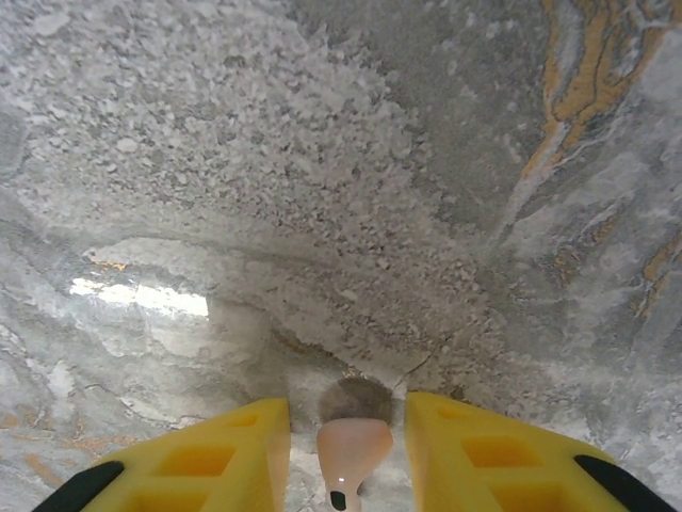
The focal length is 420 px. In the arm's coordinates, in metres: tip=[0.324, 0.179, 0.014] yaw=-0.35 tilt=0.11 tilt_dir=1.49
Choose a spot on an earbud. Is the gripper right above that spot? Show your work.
Earbud: pixel (354, 445)
Spot straight below the gripper: (347, 413)
Offset right in the image: about 0.002 m
Offset up in the image: about -0.002 m
Image right, in the arm's axes = (cos(yaw), sin(yaw)) = (cos(-0.35), sin(-0.35)) = (0.939, -0.343)
Image up, in the arm's axes = (-sin(yaw), cos(yaw)) = (0.343, 0.939)
Move = offset right * image right + offset up * image up = 0.002 * (0.939, -0.343) + (-0.002) * (0.343, 0.939) = (0.001, -0.003) m
Goal = tip + move = (0.324, 0.179) + (0.001, -0.003) = (0.325, 0.176) m
Length of the move = sqrt(0.001^2 + (-0.003)^2) = 0.003 m
Lined up (within 0.02 m)? 0.003 < 0.02, so yes
